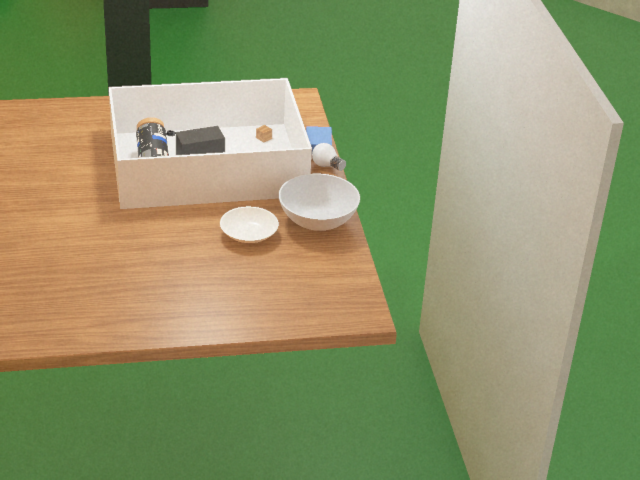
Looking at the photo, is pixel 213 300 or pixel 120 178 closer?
pixel 213 300

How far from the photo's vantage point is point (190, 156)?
264.0cm

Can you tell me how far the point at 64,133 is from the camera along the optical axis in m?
2.911

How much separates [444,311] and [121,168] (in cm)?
110.0

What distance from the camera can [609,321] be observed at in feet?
12.324

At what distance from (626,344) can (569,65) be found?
1497 millimetres

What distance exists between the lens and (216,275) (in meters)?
2.518

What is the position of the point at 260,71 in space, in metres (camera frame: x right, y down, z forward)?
(-0.224, -0.635, 4.864)

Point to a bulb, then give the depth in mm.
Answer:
[327, 157], 2816 mm

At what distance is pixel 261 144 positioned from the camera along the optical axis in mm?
2909

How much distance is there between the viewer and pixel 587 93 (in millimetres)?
2297

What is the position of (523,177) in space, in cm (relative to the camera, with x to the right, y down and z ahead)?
(42.2, -12.9, 267.6)

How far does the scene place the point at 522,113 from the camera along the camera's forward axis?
265.9 centimetres

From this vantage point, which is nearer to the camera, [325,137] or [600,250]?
[325,137]

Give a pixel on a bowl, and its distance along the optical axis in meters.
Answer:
[249, 224], 2.654 meters

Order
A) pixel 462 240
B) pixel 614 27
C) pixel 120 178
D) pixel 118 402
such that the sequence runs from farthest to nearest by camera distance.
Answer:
pixel 614 27, pixel 118 402, pixel 462 240, pixel 120 178

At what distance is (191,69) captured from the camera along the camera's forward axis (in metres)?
4.851

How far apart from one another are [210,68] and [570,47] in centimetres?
262.2

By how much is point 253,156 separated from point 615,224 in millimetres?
1850
